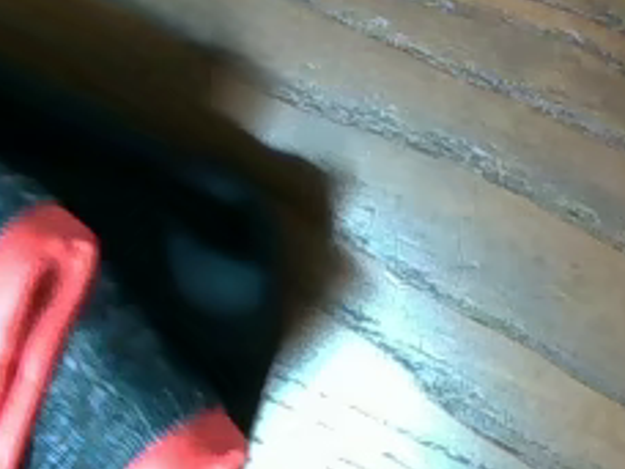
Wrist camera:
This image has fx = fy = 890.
Question: Is the point at column 418, row 141 less than 28 cm away from where the picture was taken? True or false?
Answer: true

Question: Give me the depth of the point at column 297, row 102. In cm, please.
Answer: around 16.6 cm

Question: Compare the depth of the point at column 585, row 12 and the point at column 89, row 15; which is closer to the camera?
Answer: the point at column 585, row 12

Question: In this picture, how far from the camera is the point at column 385, row 111? In cm, please.
Answer: around 16.2 cm

Question: I want to know how far the point at column 357, row 6 is from the camera. In cm, please.
Answer: around 15.8 cm

Question: Say the depth of the point at column 582, row 157. In cm, please.
Answer: around 15.4 cm

